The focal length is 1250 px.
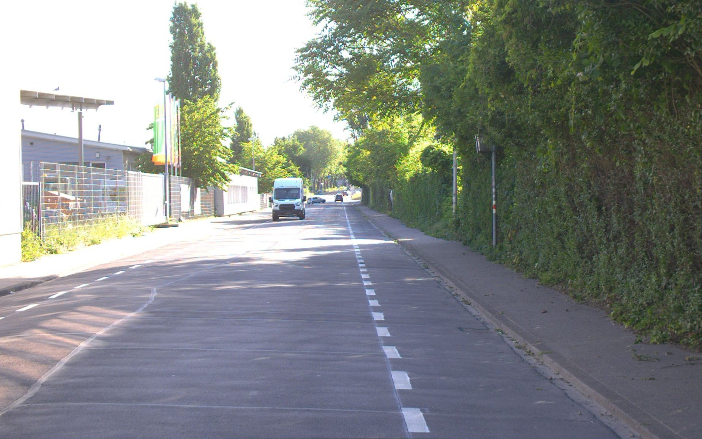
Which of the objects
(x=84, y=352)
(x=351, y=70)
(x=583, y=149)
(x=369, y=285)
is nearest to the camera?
(x=84, y=352)

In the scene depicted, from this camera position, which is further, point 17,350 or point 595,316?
point 595,316

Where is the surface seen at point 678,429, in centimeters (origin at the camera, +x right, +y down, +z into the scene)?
(210, 136, 798)

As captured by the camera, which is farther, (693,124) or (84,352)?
(693,124)

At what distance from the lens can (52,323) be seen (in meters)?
14.3

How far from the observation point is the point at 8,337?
1317cm

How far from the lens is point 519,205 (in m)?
27.9

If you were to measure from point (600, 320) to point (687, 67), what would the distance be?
3929mm

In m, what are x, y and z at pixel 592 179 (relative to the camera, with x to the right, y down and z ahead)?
(3.40, -0.49, 17.49)

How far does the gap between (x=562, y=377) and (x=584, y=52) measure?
10.5 feet

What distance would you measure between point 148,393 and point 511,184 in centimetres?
2119

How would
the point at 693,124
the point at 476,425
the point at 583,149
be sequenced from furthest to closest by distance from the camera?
the point at 583,149 > the point at 693,124 > the point at 476,425

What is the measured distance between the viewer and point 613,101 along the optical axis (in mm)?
14261

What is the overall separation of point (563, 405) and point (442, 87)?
17.8 metres

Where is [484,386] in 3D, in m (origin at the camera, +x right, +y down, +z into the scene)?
(1.06, 1.33, 9.75)

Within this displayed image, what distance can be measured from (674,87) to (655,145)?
2337 millimetres

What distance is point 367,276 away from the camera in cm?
2157

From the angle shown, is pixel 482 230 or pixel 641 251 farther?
pixel 482 230

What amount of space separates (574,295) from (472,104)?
27.3 ft

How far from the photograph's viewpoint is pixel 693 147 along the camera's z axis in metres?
12.6

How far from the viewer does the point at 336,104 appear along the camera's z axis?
35.3 meters

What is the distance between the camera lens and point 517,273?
21.6 meters

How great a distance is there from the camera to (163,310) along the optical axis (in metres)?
15.3
